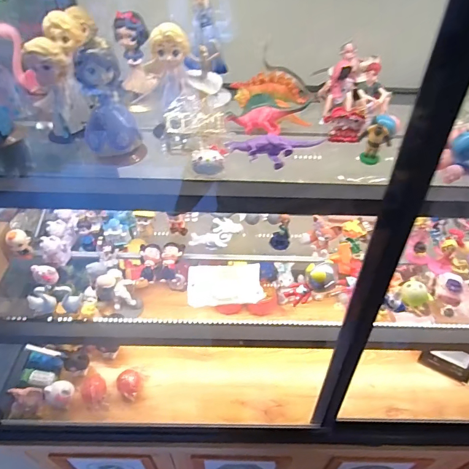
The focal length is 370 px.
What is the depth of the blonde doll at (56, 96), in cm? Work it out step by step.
Endpoints: (36, 36), (73, 140)
True span ≈ 15.9 cm
Apparent span = √((73 − 36)² + (140 − 36)²) = 110 px
Distance = focal length × true span / apparent span = 370 × 15.9 / 110 = 53.5 cm
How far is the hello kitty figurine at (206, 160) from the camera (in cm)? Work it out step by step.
Endpoints: (191, 160), (224, 160)
True span ≈ 4.5 cm
Apparent span = 224 − 191 = 33 px
Distance = focal length × true span / apparent span = 370 × 4.5 / 33 = 50.5 cm
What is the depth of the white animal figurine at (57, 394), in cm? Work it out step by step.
Endpoints: (43, 391), (74, 391)
True span ≈ 7.1 cm
Apparent span = 74 − 43 = 31 px
Distance = focal length × true span / apparent span = 370 × 7.1 / 31 = 84.7 cm
